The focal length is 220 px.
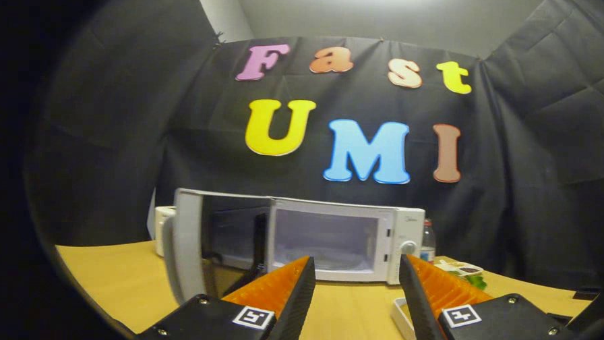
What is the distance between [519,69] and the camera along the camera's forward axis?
58.1 centimetres

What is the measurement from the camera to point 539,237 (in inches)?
16.07

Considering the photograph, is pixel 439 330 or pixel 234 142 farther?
pixel 234 142

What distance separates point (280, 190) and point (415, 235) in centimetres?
56.0

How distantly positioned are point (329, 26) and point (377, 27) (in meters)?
0.528

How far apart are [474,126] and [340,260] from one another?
937 millimetres

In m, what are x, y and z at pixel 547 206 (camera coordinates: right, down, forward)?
(0.868, 0.159, 0.412)

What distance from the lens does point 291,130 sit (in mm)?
923

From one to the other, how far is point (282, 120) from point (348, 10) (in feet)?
5.986

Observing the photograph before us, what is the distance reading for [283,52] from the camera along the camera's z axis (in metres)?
1.104

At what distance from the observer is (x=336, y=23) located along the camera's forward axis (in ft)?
6.141

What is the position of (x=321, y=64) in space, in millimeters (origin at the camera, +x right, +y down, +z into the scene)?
(68, -631, 1036)

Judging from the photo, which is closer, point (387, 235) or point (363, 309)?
point (363, 309)

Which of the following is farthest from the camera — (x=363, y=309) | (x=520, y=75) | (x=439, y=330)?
(x=520, y=75)

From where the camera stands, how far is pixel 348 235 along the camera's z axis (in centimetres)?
63.9

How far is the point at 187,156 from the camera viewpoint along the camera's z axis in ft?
3.154

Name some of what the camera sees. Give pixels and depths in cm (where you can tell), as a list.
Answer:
- white microwave (353, 241)
- white food tray (404, 320): 23.2 cm
- light wooden desk (353, 337): 24.3 cm
- bottle (427, 241): 45.9 cm

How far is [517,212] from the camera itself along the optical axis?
555mm
